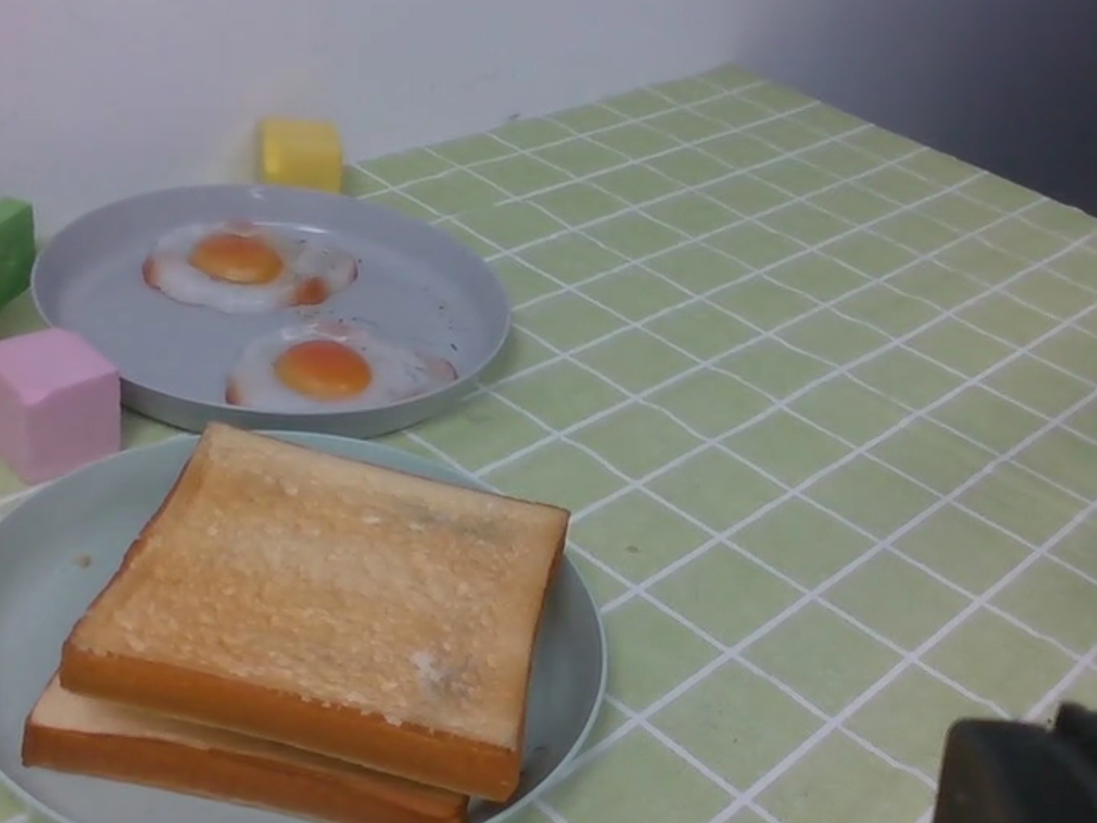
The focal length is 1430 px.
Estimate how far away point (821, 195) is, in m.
0.794
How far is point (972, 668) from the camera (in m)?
0.469
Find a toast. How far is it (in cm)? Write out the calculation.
Position in the image: (313, 617)
Endpoints: (127, 555), (531, 656)
Apparent size = √((531 - 127)² + (656 - 555)²) = 416 px
Actual size ≈ 10.9 cm
Distance from the camera = focal length × actual size / apparent size = 1430 × 10.9 / 416 = 37.5 cm
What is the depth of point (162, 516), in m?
0.392
